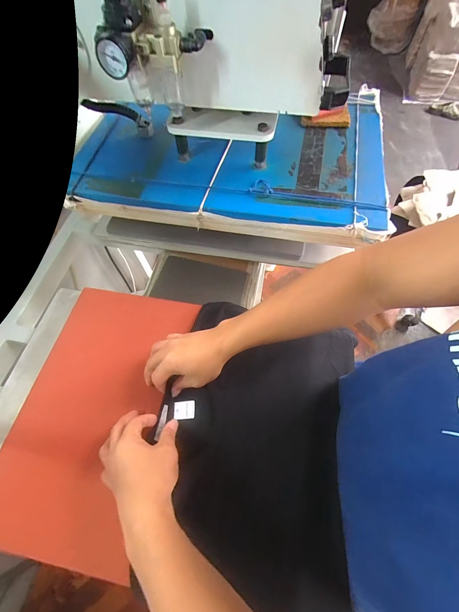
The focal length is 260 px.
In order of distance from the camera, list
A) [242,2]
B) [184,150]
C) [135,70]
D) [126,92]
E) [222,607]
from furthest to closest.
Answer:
1. [184,150]
2. [126,92]
3. [135,70]
4. [242,2]
5. [222,607]

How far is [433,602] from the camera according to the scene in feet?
0.561

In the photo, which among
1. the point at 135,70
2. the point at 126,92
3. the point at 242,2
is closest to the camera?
the point at 242,2

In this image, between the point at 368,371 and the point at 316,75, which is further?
the point at 316,75

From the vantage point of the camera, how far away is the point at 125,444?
0.307 m

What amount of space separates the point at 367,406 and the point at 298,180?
38.5 cm

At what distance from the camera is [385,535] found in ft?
0.763

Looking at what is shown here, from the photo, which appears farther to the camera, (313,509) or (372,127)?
(372,127)

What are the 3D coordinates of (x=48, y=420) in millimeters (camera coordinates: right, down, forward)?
(-289, 184, 418)

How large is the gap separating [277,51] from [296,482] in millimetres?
617

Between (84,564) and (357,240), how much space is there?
60.9 cm

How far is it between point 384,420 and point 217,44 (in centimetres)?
50.9

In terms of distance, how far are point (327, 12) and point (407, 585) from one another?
1.900 feet

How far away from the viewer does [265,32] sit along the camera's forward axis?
1.093 feet

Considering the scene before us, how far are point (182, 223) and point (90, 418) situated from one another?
14.81 inches

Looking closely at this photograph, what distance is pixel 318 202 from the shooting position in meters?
0.446

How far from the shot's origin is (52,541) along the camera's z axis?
34.1 centimetres

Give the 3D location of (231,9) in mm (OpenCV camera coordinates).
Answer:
(2, -361, 318)

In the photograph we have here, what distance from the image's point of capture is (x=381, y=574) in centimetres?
22.8

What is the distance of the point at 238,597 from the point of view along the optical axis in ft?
0.779

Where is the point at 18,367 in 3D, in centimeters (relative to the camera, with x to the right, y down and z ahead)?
(-38.3, 11.1, 47.4)

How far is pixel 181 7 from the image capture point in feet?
1.081
